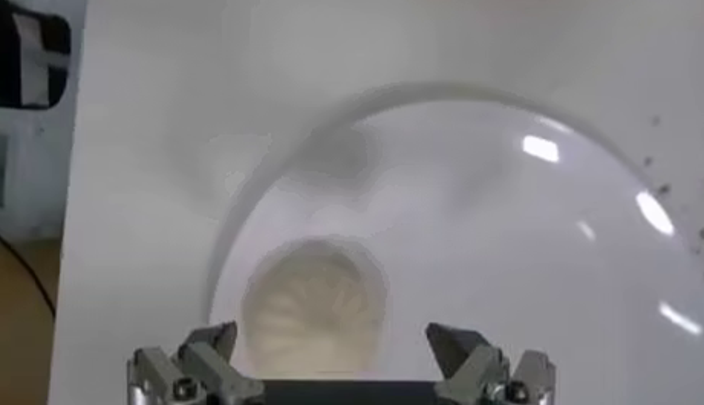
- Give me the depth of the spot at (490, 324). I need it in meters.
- From the lens, the spot at (490, 324) is about 0.332m away.
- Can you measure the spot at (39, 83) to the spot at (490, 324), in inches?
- The direct distance between the spot at (39, 83) and the spot at (490, 324) works out to 32.9in.
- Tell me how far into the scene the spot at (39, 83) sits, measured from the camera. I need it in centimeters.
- In this image, the depth of the spot at (39, 83) is roughly 81.8cm.
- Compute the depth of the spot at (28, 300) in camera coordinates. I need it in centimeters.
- The camera is separated from the spot at (28, 300) by 101.8cm.
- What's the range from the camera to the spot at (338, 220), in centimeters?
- The distance between the lens and the spot at (338, 220) is 32.5cm.
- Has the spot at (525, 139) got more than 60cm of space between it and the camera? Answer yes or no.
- No.
